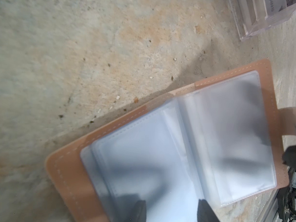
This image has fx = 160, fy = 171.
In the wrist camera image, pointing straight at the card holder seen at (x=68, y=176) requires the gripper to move up.
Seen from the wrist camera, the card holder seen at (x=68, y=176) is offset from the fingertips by 0.05 m to the left.
